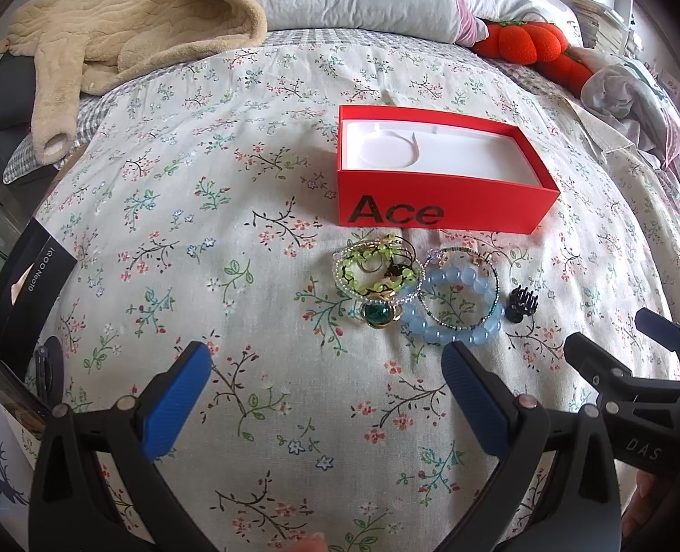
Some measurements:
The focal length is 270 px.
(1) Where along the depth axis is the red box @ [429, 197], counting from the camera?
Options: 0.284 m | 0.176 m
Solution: 0.176 m
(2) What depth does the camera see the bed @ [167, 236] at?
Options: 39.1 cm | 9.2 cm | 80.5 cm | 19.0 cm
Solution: 19.0 cm
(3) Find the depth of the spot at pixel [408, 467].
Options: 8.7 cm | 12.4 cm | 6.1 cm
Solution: 12.4 cm
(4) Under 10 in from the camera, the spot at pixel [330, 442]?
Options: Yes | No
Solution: Yes
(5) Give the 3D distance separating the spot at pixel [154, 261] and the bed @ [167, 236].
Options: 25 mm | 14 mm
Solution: 25 mm
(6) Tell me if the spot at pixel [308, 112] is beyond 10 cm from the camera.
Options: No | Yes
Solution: Yes
